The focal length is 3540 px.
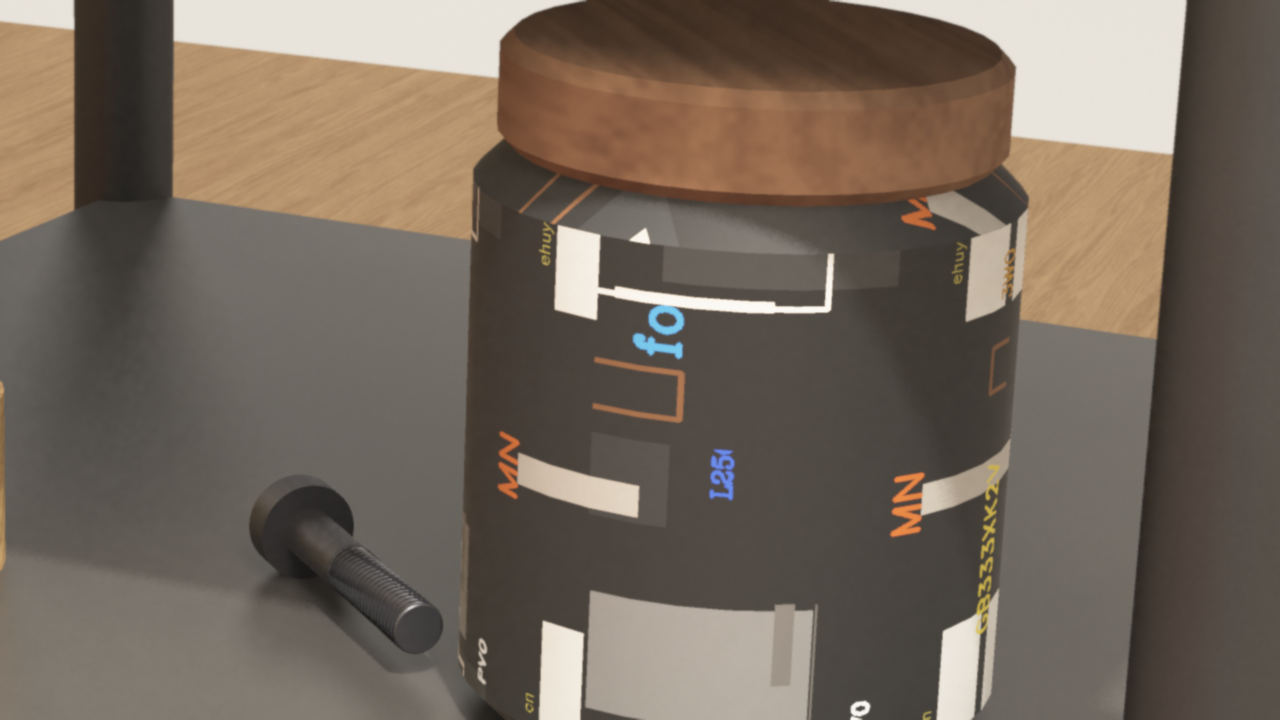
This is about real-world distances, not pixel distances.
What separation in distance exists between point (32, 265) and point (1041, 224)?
412.0 cm

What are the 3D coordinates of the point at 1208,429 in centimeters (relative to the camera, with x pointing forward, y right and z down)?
(39.1, 6.3, 0.8)

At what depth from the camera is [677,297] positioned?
453mm

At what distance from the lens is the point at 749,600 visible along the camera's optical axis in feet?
1.521

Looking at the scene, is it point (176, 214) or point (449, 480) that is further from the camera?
point (176, 214)

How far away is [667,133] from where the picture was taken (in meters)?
0.451

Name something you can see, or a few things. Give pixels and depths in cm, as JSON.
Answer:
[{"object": "bolt", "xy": [326, 549], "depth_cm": 53.3}]

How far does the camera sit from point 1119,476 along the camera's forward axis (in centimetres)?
61.6

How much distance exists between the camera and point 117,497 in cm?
58.3

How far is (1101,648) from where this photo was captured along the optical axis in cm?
53.6

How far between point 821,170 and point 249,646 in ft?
0.412

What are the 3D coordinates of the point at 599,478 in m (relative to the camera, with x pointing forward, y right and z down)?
(0.464, -0.005, 0.016)

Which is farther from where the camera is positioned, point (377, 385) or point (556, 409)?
point (377, 385)

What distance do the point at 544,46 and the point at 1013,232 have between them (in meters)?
0.067

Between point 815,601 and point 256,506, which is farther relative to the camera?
point 256,506

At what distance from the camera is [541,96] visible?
0.463m

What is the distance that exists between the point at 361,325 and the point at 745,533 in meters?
0.237

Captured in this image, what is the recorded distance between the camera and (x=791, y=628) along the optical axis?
0.465m
